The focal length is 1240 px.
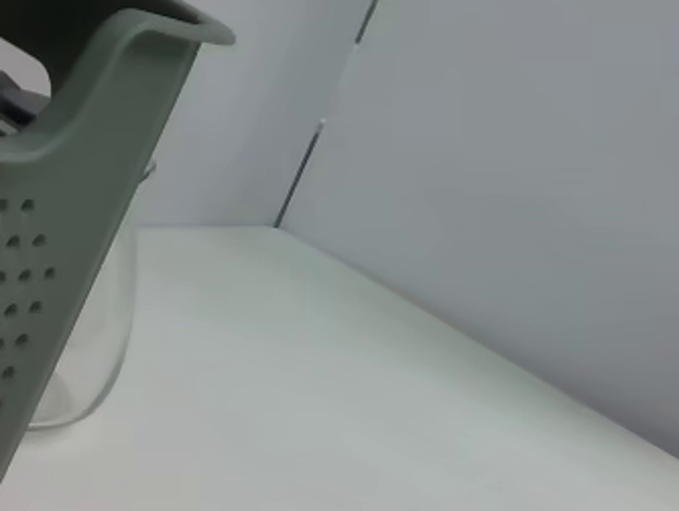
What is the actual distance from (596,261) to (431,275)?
0.129 m

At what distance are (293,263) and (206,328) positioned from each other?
227 millimetres

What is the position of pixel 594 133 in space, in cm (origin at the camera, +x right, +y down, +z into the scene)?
(18.8, -9.0, 91.6)

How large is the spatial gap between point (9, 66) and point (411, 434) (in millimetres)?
303

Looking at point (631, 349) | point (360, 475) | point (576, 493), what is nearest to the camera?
point (360, 475)

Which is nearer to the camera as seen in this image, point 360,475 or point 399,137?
point 360,475

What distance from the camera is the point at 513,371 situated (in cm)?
91.2

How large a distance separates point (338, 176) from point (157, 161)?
20.9cm

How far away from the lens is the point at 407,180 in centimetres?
97.6

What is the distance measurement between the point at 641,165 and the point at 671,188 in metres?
0.027

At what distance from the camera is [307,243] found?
3.320 ft

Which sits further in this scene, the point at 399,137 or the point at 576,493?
the point at 399,137

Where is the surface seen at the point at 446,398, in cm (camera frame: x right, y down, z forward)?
(6.8, 9.1, 79.0)

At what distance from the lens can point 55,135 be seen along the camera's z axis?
28.6 cm

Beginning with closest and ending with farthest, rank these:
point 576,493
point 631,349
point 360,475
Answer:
1. point 360,475
2. point 576,493
3. point 631,349

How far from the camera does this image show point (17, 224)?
304 millimetres

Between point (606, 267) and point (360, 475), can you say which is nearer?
point (360, 475)

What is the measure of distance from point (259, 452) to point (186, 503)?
8.3 centimetres

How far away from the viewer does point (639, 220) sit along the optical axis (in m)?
0.908

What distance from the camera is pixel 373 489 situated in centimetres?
60.6

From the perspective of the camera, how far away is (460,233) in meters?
0.961

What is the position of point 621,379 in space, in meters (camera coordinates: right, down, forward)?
(0.208, 0.092, 0.920)

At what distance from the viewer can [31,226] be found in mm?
310
